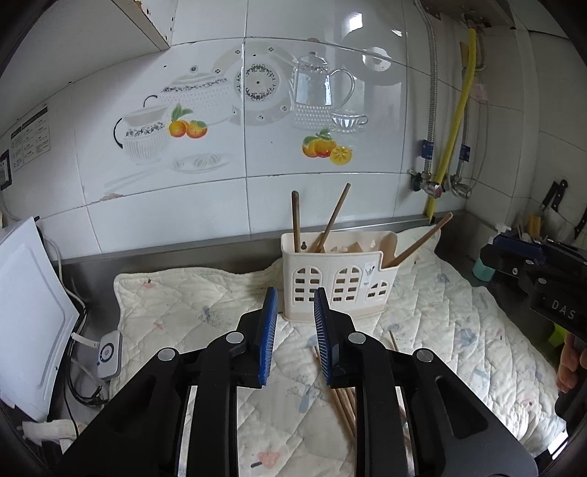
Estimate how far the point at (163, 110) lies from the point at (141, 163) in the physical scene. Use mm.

95 mm

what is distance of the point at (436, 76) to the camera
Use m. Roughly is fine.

0.31 m

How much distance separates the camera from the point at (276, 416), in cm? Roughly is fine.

22 cm

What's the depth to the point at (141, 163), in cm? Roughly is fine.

30 cm

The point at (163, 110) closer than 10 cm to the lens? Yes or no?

no

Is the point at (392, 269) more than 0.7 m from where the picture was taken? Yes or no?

no

